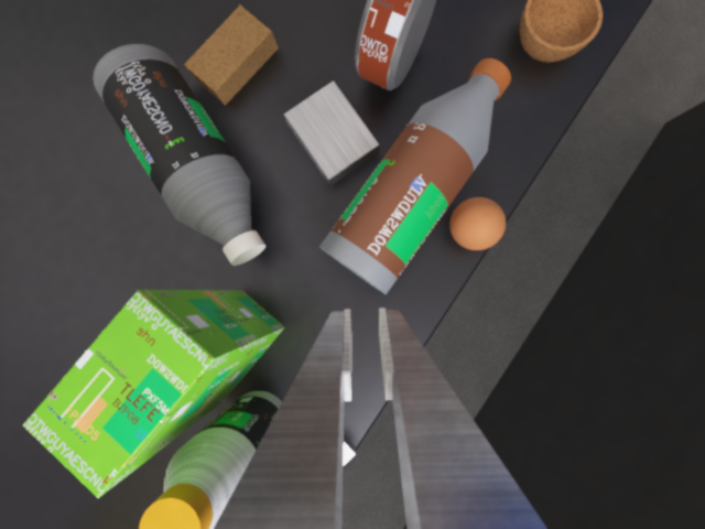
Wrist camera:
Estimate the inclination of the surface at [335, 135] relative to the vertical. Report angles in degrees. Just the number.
90
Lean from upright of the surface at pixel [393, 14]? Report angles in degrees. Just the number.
61
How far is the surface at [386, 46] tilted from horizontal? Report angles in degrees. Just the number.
55
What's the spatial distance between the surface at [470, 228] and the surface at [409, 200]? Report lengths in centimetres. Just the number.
5.8
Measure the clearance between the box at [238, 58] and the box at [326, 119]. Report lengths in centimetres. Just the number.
5.6
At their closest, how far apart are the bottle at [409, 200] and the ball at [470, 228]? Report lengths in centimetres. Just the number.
0.7
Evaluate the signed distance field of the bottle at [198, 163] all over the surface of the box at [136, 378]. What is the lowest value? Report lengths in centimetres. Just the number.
2.0
